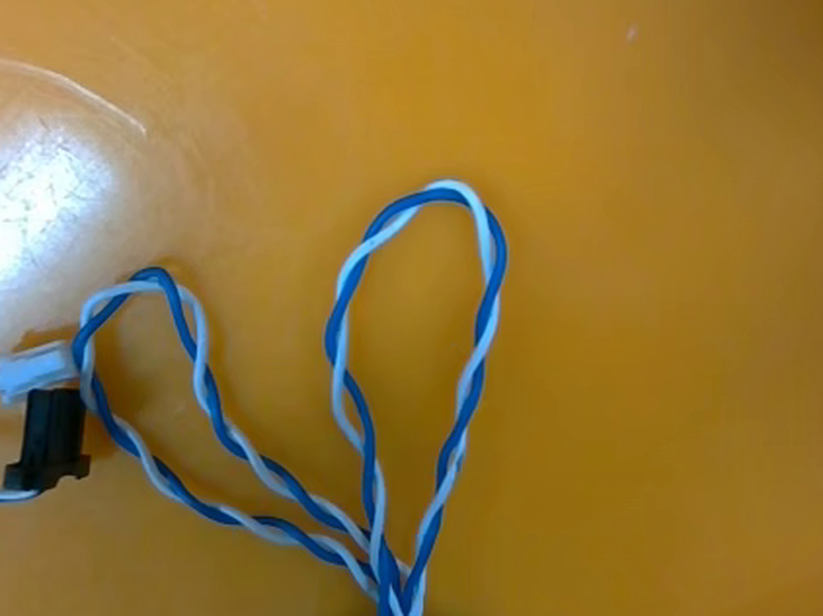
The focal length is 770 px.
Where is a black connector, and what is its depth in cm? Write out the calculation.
Position in the image: (53, 429)
Opposite edges: (46, 390), (46, 488)
Size in the image = 488 - 390 = 98 px
Physical size ≈ 1.0 cm
Depth = focal length * physical size / size in the image = 770 * 1.0 / 98 = 7.9 cm
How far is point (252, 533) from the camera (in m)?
0.090
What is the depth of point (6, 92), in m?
0.075
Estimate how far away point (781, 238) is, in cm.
7.8
